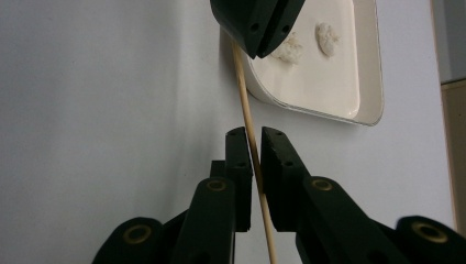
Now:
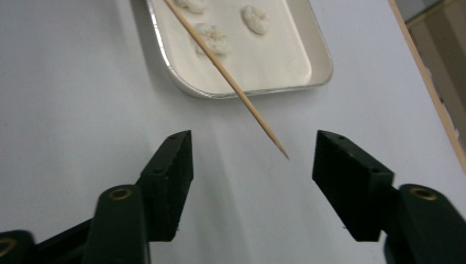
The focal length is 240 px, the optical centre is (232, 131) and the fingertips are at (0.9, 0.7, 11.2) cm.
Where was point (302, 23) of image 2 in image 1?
[365, 58]
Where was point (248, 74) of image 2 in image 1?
[307, 90]
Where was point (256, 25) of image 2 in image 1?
[327, 46]
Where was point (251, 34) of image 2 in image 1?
[318, 52]
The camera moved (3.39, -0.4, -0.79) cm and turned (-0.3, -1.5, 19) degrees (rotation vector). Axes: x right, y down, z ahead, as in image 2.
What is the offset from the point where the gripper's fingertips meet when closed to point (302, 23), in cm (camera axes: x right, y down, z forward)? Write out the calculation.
Same point in image 1: (365, 58)
Lens distortion: small
With the camera's turn undone = (365, 58) rotated by (0.3, 1.5, -19) degrees = (342, 15)
Shift in x = 342 − 302 = 40 px
Pixels from centre = 342 − 232 = 110 px
Depth = (focal length × move right − pixels from centre × move ahead) / shift = (240 × 3.39 − 110 × (-0.79)) / 40 = (813.6 − (-86.9)) / 40 = 900.5 / 40 = 22.5 cm
Right of the camera = (x − centre x) × depth / focal length = (302 − 232) × 22.5 / 240 = 6.6 cm
Down from the camera = (y − centre y) × depth / focal length = (23 − 131) × 22.5 / 240 = -10.1 cm
From the fingertips = (right, down, depth) − fingertips = (6.6, -10.1, 22.5) − (0.9, 0.7, 11.2) = (5.7, -10.8, 11.3) cm
Between the fingers? no
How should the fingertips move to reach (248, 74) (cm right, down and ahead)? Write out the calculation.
Same point in image 1: (307, 90)
Lens distortion: small
With the camera's turn undone = (307, 90) rotated by (0.3, 1.5, -19) degrees = (296, 65)
Shift in x = 296 − 248 = 48 px
Pixels from centre = 296 − 232 = 64 px
Depth = (focal length × move right − pixels from centre × move ahead) / shift = (240 × 3.39 − 64 × (-0.79)) / 48 = (813.6 − (-50.56)) / 48 = 864.16 / 48 = 18.0 cm
Right of the camera = (x − centre x) × depth / focal length = (248 − 232) × 18.0 / 240 = 1.2 cm
Down from the camera = (y − centre y) × depth / focal length = (74 − 131) × 18.0 / 240 = -4.3 cm
From the fingertips = (right, down, depth) − fingertips = (1.2, -4.3, 18.0) − (0.9, 0.7, 11.2) = (0.3, -5.0, 6.8) cm
Between the fingers? no
